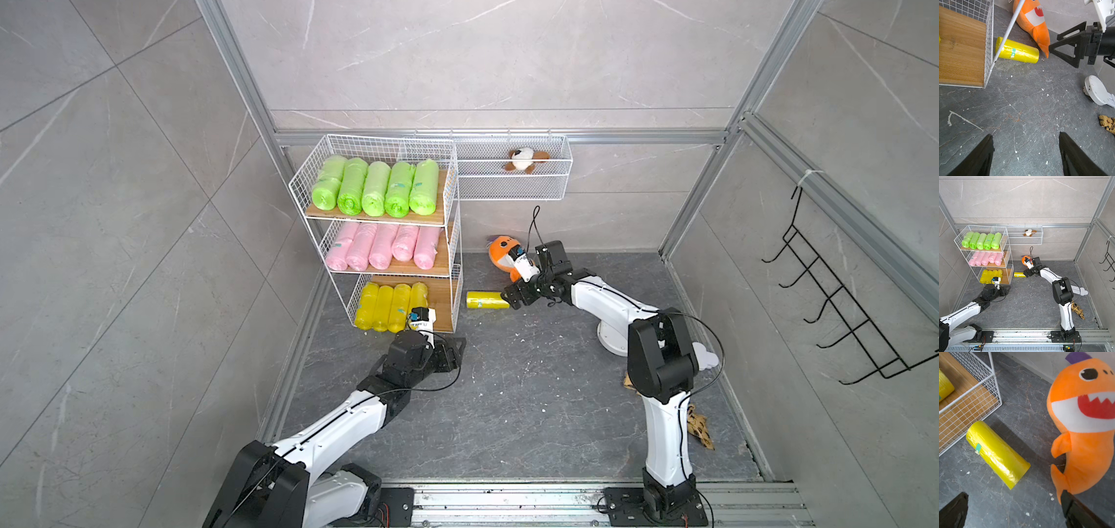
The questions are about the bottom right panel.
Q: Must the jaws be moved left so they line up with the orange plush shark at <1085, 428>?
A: No
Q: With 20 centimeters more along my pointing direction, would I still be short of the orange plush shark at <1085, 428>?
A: No
